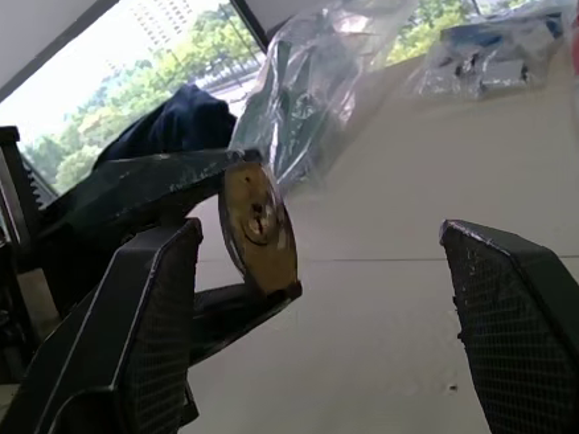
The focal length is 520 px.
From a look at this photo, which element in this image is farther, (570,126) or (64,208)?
(570,126)

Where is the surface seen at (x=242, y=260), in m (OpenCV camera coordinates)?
(-0.010, 0.009, 0.115)

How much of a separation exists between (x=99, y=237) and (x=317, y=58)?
48.1 centimetres

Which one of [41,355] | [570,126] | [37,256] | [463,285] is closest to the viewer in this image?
[41,355]

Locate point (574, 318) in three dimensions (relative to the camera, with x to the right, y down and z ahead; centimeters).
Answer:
(3.6, 1.3, 6.7)

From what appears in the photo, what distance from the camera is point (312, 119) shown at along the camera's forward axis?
1.859ft

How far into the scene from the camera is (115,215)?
128 mm

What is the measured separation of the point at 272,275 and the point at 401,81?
1.613ft

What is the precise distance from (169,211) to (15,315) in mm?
49

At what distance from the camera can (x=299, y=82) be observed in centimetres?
57.7

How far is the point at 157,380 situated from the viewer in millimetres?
71

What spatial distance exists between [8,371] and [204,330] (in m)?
0.056

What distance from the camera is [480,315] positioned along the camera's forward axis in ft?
0.288

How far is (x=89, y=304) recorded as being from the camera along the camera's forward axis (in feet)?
0.229

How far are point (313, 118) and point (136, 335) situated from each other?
1.702ft

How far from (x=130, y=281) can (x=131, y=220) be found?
0.059 m

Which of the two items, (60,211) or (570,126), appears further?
(570,126)

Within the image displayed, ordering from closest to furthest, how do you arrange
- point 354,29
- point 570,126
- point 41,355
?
1. point 41,355
2. point 570,126
3. point 354,29

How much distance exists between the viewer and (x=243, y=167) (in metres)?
0.116

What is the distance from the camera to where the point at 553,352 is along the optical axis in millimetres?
65

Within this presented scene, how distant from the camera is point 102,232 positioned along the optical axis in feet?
0.435

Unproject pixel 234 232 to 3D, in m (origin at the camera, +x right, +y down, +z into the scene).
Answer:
(-0.012, 0.003, 0.114)

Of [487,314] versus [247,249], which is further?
[247,249]
